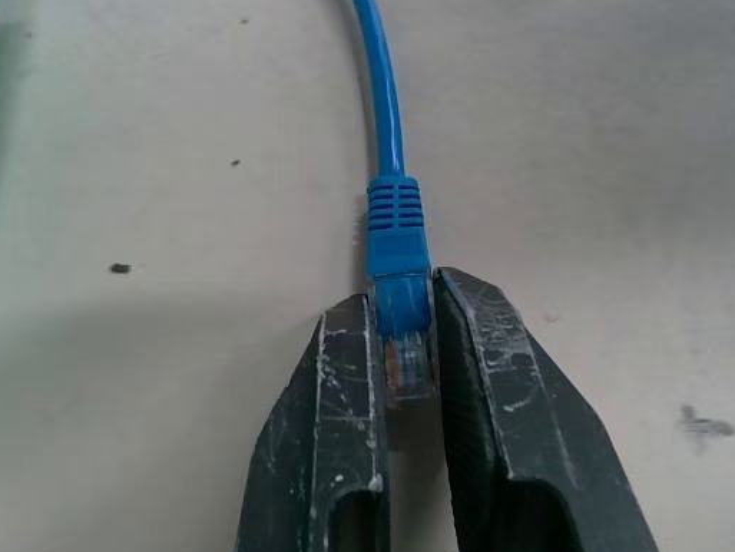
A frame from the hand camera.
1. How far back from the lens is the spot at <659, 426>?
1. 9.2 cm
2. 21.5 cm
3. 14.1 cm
1.
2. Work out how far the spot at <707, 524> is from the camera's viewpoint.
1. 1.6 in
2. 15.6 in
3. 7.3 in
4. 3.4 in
4.
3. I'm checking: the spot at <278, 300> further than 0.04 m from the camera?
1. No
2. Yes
2.
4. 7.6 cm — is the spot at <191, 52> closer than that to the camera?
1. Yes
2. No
2.
